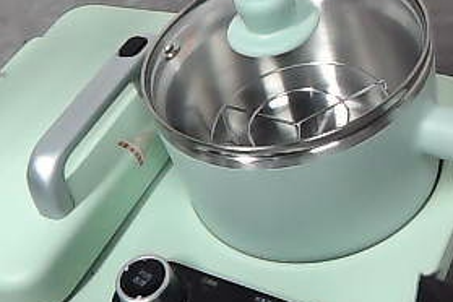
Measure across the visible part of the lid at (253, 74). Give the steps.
Real size ≈ 15.0 cm
Edges: (153, 111), (426, 13)
Size in the image = √((426 − 153)² + (111 − 13)²) = 290 px
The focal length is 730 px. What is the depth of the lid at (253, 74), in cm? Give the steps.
Distance = focal length × real size ÷ size in the image = 730 × 15.0 ÷ 290 = 37.8 cm
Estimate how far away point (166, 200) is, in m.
0.470
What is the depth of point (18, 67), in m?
0.577
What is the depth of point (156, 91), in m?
0.405
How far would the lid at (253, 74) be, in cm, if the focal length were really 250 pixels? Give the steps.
Distance = focal length × real size ÷ size in the image = 250 × 15.0 ÷ 290 = 12.9 cm
